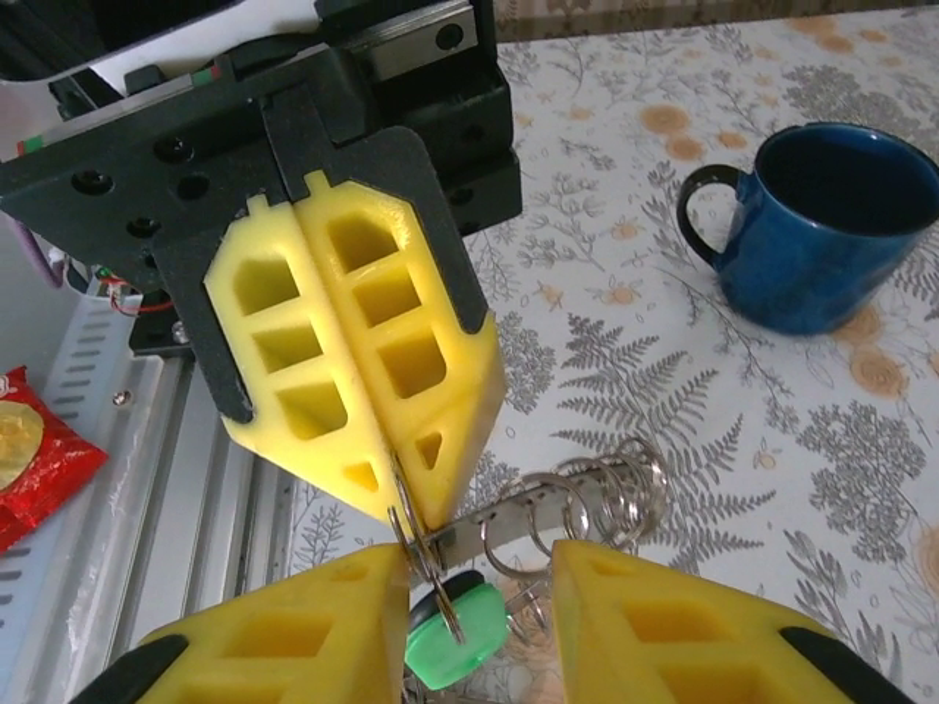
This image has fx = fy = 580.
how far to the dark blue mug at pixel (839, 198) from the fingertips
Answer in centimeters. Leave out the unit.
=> 33.6
